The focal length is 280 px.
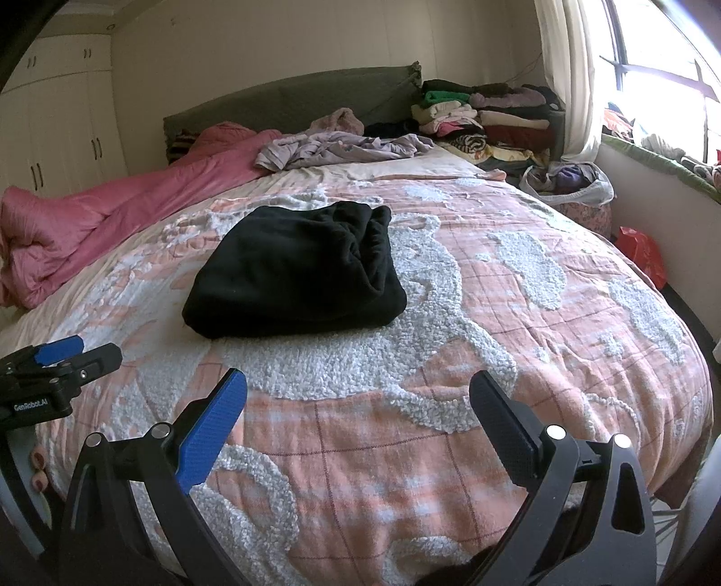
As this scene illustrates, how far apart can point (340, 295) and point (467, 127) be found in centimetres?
164.2

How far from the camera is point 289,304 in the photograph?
0.701 ft

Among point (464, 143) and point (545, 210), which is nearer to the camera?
point (545, 210)

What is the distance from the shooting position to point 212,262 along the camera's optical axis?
0.248m

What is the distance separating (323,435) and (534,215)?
1.583 ft

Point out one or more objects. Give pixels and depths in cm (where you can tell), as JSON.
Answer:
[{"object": "black garment", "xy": [293, 280], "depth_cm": 22.5}, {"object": "red bag", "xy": [640, 257]}, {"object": "pink duvet", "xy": [90, 217]}]

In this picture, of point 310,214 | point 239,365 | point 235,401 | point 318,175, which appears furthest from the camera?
point 318,175

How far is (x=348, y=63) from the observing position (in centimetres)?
159.4

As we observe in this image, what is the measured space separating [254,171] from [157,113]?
191.6 cm

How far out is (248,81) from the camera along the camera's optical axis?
5.251ft

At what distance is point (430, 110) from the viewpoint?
1.389m

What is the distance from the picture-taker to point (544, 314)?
0.218 metres

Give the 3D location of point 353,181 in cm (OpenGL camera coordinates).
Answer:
(-1.2, 30.3, -68.8)

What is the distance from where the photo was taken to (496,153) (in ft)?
4.354

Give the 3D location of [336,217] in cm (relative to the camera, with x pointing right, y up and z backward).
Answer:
(-2.5, 9.3, -31.7)

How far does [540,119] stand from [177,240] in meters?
1.990

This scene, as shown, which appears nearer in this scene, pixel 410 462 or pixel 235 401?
pixel 235 401

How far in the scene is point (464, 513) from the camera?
11.4 cm
